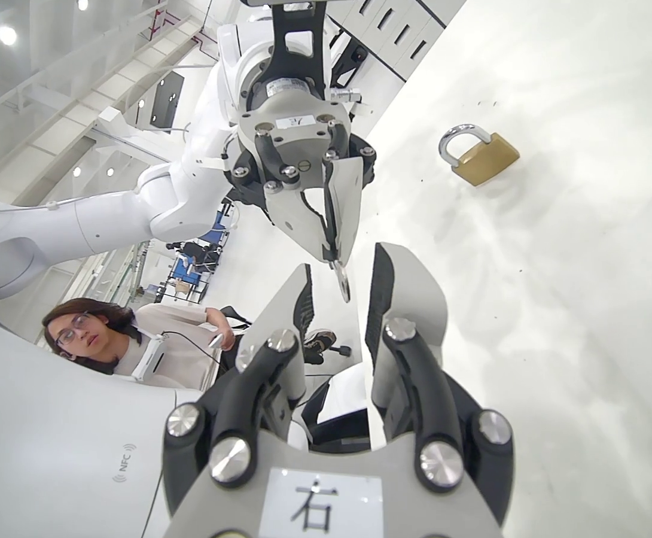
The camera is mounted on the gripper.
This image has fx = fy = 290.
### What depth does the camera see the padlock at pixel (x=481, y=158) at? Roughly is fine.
0.24 m

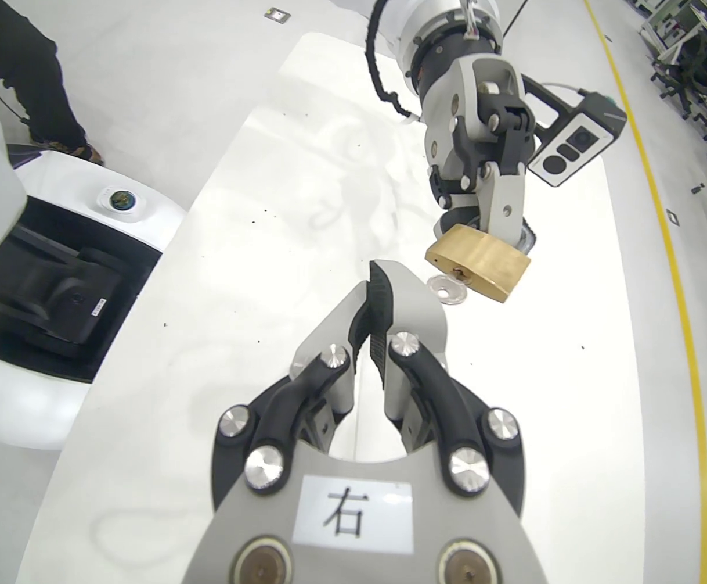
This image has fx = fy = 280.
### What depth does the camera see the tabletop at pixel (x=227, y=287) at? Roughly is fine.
0.28 m

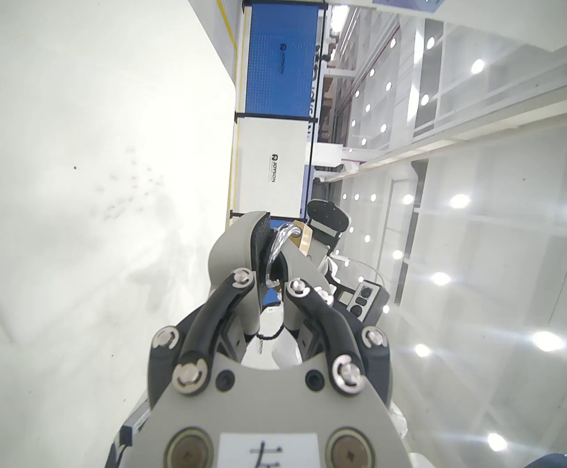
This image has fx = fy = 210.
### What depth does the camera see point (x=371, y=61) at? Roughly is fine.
5.48 m

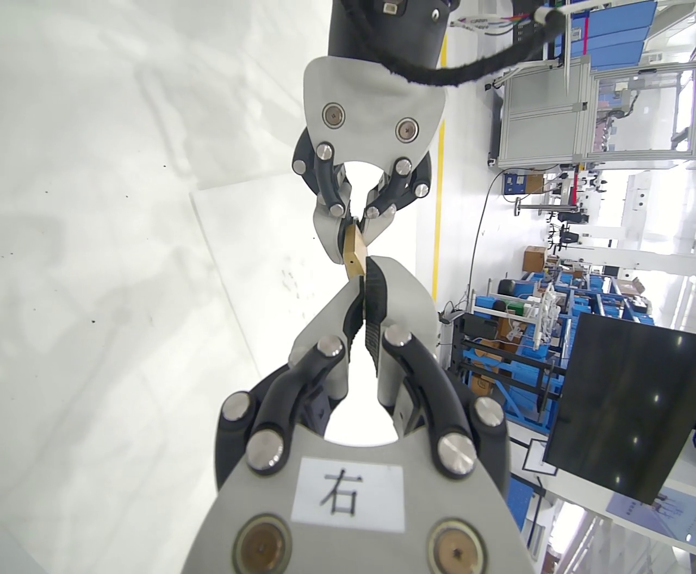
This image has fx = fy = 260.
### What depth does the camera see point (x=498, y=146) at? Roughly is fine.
2.88 m

